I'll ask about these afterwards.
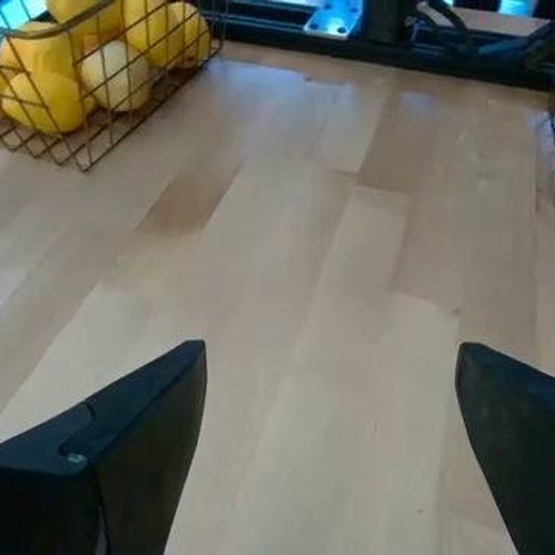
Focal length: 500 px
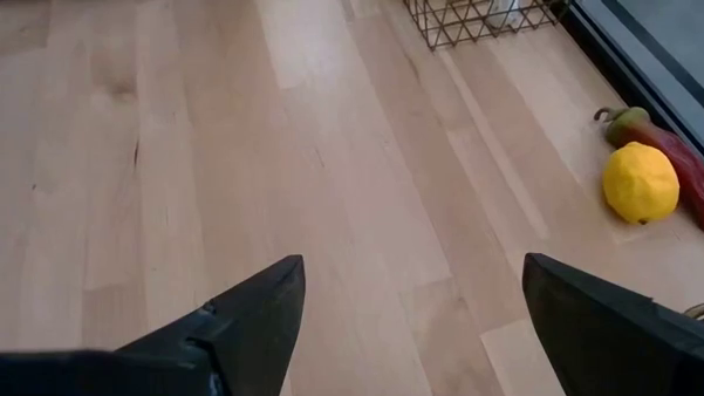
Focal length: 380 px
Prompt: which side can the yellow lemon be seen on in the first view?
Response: Left

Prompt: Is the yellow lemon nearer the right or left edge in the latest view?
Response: Right

